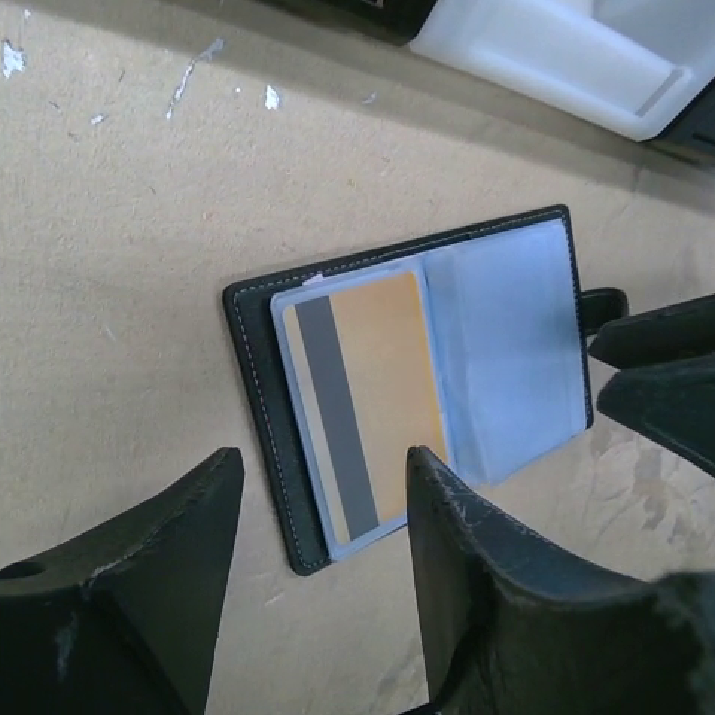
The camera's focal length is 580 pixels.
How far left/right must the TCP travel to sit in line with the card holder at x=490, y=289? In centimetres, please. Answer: 6.2 cm to the right
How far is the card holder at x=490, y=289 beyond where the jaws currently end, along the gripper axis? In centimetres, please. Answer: 9.0 cm
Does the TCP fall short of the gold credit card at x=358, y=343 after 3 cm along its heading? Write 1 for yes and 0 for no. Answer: 1
